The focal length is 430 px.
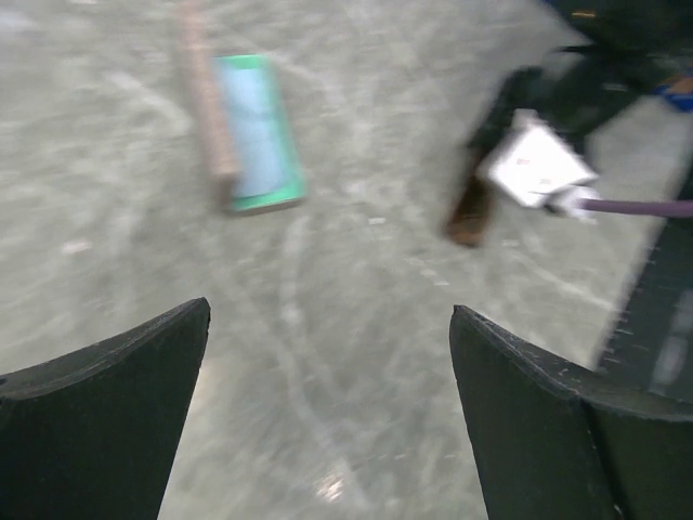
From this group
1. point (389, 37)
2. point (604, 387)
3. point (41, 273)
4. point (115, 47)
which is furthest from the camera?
point (389, 37)

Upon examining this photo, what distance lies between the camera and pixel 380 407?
0.358 metres

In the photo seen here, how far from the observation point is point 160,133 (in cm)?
38.5

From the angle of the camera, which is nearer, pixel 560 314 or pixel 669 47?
pixel 669 47

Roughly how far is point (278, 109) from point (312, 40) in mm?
98

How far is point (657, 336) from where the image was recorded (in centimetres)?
43.7

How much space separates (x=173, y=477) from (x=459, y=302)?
28.0 centimetres

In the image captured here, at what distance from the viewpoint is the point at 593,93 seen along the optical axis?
0.994ft

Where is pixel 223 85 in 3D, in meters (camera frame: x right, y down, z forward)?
(-0.118, -0.173, 0.410)

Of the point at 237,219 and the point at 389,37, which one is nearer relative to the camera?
the point at 237,219

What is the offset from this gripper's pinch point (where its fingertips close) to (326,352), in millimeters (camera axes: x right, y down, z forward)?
(-10, 59, 212)

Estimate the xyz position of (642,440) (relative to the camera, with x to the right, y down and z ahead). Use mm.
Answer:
(37, 22, 53)

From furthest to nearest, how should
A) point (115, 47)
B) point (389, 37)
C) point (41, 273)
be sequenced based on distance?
point (389, 37), point (115, 47), point (41, 273)

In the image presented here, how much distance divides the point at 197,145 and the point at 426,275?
245mm

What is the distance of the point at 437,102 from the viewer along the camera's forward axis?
46.6 centimetres

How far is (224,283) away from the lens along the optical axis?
359 mm

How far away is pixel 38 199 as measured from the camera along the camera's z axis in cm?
34.5

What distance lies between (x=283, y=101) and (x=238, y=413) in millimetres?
295

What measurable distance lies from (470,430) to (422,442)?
0.257 meters

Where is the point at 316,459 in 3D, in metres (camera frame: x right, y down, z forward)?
(-0.023, 0.157, 0.336)

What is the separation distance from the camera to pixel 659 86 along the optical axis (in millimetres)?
288

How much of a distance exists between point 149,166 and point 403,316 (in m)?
0.263

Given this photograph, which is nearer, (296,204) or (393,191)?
(296,204)

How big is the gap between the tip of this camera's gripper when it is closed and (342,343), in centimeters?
22.4

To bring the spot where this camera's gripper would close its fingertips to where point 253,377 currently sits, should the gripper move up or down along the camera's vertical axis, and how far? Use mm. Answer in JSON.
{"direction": "down", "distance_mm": 75}

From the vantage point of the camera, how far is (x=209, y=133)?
1.005ft

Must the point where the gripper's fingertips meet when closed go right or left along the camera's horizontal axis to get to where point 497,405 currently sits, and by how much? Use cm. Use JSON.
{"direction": "right", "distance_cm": 4.3}
